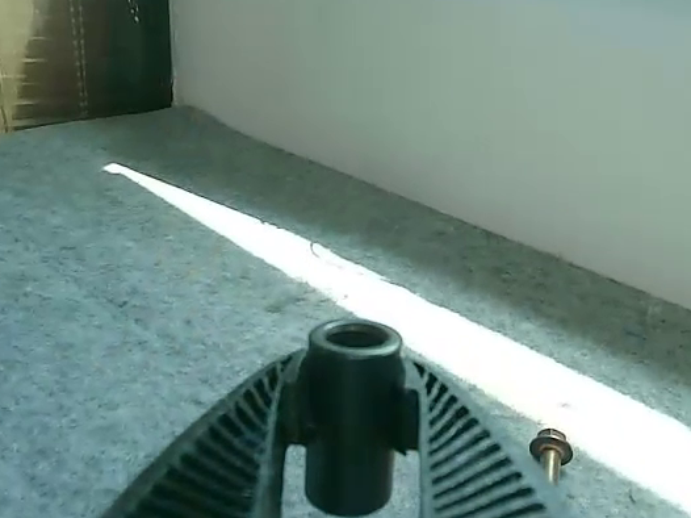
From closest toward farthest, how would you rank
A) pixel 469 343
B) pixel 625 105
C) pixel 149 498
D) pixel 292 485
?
1. pixel 149 498
2. pixel 292 485
3. pixel 469 343
4. pixel 625 105

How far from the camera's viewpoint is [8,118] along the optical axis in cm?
66.9

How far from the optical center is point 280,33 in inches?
24.41

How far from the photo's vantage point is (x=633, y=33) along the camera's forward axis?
402mm

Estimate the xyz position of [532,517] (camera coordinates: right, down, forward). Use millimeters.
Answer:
(24, 33, 76)

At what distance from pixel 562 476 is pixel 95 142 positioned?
1.798ft

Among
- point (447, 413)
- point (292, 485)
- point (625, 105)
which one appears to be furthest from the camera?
point (625, 105)

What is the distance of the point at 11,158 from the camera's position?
574 mm

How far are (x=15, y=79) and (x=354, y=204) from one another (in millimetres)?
404

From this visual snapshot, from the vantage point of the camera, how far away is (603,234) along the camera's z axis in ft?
1.510

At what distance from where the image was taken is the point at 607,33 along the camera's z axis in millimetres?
413

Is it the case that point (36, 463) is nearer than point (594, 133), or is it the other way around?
point (36, 463)

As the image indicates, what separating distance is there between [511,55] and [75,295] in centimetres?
36.2

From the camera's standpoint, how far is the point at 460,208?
540mm

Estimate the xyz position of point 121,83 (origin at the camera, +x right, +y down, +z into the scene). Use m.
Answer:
(-0.270, -0.212, 0.740)

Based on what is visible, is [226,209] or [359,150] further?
[359,150]

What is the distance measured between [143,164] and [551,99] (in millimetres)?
381

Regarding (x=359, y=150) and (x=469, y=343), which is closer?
(x=469, y=343)

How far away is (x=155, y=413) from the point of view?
11.91 inches

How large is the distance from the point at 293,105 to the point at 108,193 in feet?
0.708

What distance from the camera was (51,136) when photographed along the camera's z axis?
2.076 feet

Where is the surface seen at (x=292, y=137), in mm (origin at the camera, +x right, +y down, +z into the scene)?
(-58, -133, 654)

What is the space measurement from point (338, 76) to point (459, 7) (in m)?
0.147
